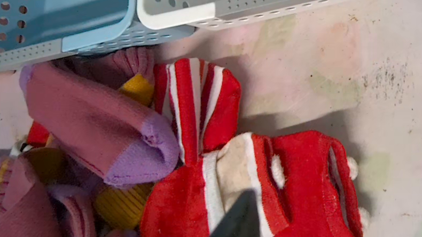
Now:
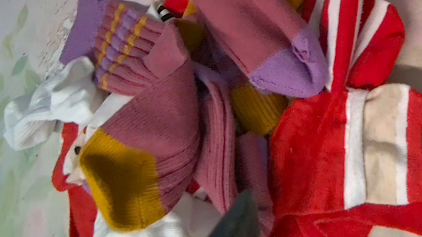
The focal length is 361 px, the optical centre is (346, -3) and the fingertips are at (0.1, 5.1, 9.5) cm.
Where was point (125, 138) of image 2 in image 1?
out of view
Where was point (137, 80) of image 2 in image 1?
out of view
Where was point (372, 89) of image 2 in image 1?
[222, 147]
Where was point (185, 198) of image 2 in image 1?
out of view
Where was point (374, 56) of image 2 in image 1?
[217, 118]
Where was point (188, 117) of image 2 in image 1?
out of view
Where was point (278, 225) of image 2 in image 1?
out of view
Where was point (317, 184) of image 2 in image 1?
out of view
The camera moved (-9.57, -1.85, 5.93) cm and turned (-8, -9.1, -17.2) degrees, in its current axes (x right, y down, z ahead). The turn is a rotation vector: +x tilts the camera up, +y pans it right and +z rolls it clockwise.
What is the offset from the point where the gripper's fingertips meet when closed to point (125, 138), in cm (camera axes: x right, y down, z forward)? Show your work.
In image 1: out of view, so can't triangulate
Depth by eye ≈ 22.6 cm
Right of the camera ≈ -13.9 cm
Down from the camera ≈ 8.3 cm
Offset = (right, down, depth) - fingertips = (-13.9, 8.3, 22.6) - (0.1, 5.1, 9.5) = (-14.0, 3.2, 13.1) cm
Is that point where the fingertips would close? no
